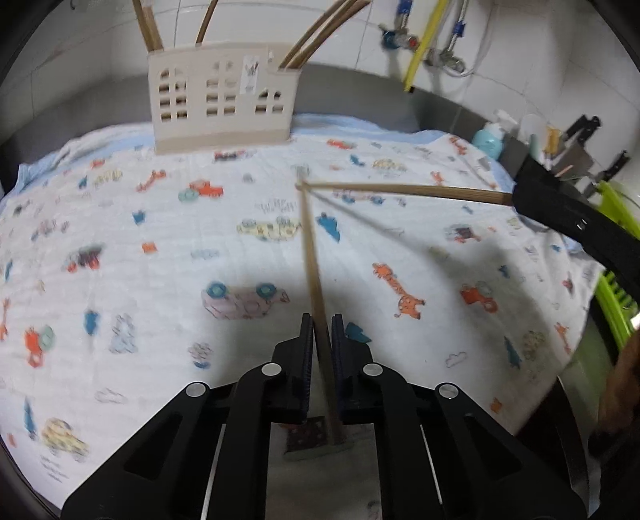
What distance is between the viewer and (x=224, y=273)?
16.1 centimetres

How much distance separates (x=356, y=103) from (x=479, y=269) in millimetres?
382

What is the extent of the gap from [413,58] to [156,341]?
60.2 centimetres

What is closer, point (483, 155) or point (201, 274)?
point (201, 274)

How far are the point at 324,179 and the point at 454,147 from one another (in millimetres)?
358

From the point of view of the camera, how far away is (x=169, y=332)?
12.4 cm

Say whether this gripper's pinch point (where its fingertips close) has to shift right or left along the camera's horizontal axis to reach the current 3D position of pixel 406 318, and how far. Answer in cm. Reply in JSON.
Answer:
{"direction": "right", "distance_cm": 5.9}

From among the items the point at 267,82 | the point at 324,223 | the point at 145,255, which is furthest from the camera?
the point at 267,82

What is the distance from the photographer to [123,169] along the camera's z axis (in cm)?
22.2

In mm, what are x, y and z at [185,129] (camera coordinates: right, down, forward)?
(-172, -162, 244)

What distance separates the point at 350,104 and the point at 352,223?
1.075 feet

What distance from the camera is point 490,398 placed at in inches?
4.95

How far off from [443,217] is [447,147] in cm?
28.3

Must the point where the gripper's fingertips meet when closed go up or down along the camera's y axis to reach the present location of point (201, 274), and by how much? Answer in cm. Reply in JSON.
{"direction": "up", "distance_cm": 2.4}

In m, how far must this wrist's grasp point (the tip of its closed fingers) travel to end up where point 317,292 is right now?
0.036

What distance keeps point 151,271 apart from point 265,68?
9.78 inches

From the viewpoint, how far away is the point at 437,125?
0.503 metres

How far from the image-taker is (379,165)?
0.318 metres

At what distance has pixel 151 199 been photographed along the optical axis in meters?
0.195

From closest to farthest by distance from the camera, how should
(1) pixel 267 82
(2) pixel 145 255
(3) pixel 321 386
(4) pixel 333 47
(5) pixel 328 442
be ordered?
(5) pixel 328 442 → (3) pixel 321 386 → (2) pixel 145 255 → (1) pixel 267 82 → (4) pixel 333 47

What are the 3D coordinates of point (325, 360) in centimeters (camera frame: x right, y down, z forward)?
(0.2, 5.6, 12.9)

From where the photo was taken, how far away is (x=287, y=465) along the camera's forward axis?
0.090 m

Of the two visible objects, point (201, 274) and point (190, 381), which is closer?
point (190, 381)

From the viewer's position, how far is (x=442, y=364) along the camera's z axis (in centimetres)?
14.2

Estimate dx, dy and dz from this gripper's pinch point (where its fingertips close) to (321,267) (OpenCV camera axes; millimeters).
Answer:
(-1, -29, 49)

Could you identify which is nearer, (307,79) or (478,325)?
(478,325)

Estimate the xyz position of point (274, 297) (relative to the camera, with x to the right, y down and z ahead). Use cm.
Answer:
(-3.1, 2.5, 15.6)
